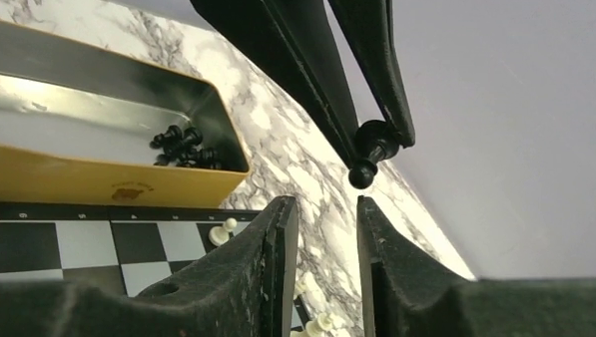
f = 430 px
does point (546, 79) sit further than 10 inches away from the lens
Yes.
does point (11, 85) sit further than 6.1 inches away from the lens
Yes.
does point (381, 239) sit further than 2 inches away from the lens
Yes.
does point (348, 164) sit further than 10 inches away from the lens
No.
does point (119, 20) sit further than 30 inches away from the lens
No.
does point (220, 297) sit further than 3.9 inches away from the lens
No.
